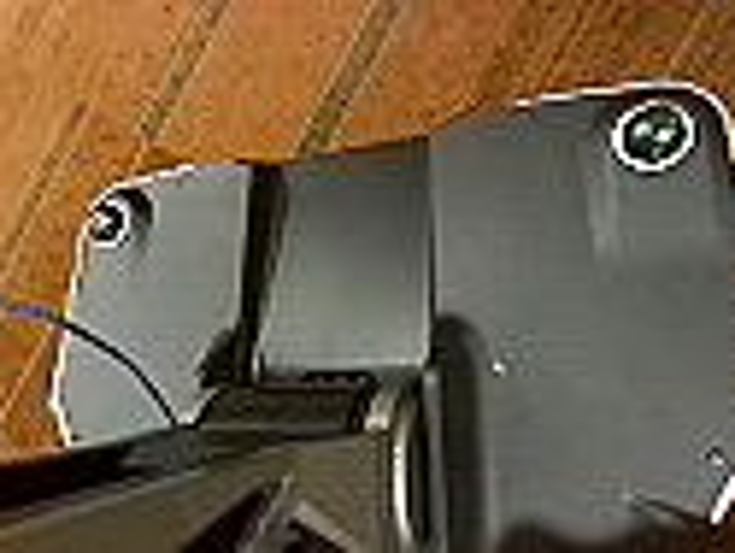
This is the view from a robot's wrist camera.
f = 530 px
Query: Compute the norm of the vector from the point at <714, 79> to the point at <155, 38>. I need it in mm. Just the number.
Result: 900
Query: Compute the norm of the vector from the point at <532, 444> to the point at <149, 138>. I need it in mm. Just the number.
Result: 874
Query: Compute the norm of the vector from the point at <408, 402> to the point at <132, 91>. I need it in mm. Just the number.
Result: 892
